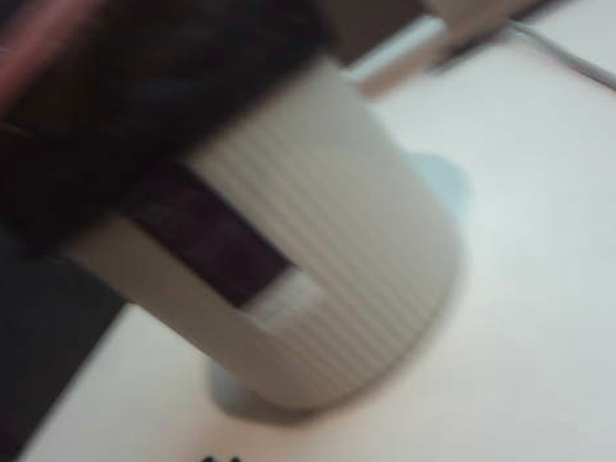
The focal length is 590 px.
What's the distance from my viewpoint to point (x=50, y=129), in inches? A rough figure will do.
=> 10 in.
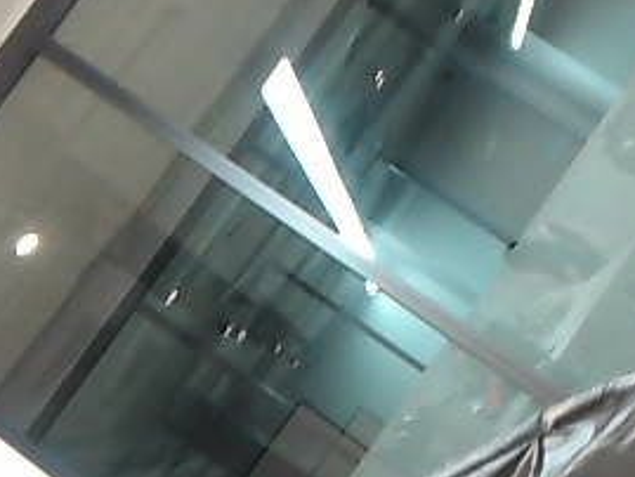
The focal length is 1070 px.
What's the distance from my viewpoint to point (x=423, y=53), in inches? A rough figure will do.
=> 127 in.
